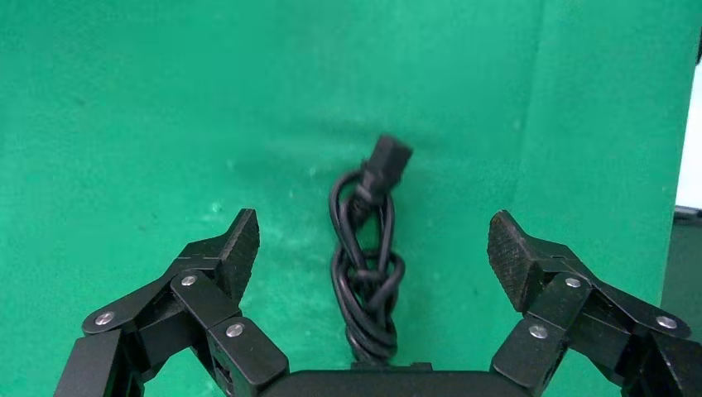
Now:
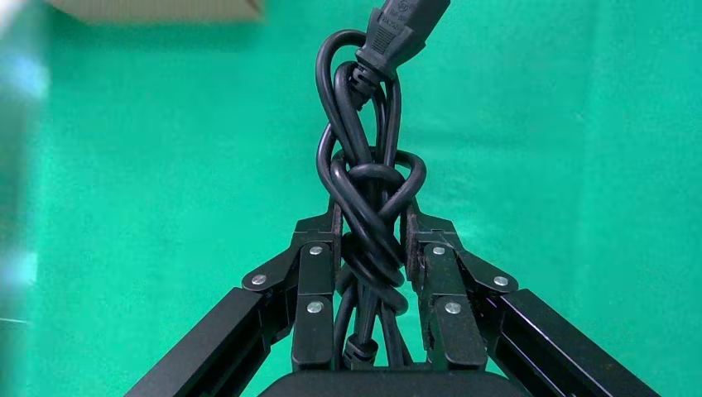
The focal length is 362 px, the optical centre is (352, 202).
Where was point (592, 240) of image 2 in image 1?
hidden
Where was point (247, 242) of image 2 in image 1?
[83, 242]
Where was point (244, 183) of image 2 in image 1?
[85, 163]
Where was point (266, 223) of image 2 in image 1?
[112, 219]
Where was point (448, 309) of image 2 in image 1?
on the gripper
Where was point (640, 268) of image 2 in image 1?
hidden
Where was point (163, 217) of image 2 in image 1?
out of view
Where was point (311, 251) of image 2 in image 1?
on the gripper
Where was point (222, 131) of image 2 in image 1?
[57, 89]
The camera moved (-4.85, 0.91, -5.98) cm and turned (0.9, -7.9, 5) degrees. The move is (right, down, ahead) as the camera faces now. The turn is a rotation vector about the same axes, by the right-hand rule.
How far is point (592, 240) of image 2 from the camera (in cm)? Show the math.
Same point in image 1: hidden, so can't triangulate
Depth ≈ 28.8 cm
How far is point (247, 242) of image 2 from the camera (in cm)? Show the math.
Same point in image 1: (83, 242)
Lens distortion: small
Without the rotation = (83, 242) rotated by (-0.9, 7.9, -5) degrees = (157, 263)
Shift in x = 157 - 247 = -90 px
Pixels from centre = 157 - 352 = -195 px
Depth = (focal length * move right - pixels from centre * move ahead) / shift = (362 * (-4.85) - (-195) * (-5.98)) / (-90) = (-1755.7 - 1166.1) / (-90) = -2921.8 / (-90) = 32.5 cm
